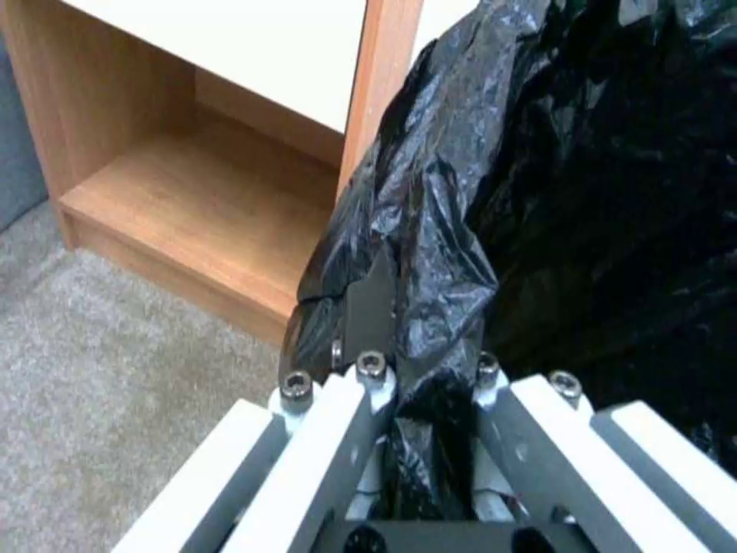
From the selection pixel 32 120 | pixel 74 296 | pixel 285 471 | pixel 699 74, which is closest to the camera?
pixel 285 471

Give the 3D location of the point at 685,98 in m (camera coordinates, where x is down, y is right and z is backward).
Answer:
(-0.056, 0.134, -0.157)

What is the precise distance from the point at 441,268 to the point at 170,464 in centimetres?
42.6

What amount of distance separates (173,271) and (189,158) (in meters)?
0.18

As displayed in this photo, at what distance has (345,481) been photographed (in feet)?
0.26

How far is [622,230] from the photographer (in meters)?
0.19

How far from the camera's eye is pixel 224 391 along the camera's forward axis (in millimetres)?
480

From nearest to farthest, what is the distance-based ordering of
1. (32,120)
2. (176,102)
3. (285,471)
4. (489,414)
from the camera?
(285,471) < (489,414) < (32,120) < (176,102)

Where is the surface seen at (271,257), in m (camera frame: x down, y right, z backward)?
(-0.019, -0.139, -0.538)

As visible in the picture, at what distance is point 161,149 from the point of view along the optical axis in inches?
24.39

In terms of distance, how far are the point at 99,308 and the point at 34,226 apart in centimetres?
16.4

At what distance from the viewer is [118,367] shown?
0.46 metres

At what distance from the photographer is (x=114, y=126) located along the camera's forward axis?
560 mm

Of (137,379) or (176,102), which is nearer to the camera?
(137,379)

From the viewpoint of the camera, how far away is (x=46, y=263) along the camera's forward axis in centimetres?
52.4

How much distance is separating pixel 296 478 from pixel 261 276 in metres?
0.46

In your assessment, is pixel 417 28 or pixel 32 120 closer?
pixel 32 120

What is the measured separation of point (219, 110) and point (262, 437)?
2.476 ft

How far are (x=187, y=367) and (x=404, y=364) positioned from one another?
1.527ft

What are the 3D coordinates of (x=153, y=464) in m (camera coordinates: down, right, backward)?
(0.156, -0.238, -0.412)

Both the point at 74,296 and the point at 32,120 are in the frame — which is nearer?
the point at 32,120

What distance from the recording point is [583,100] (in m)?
0.17

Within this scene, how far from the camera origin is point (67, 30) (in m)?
0.45
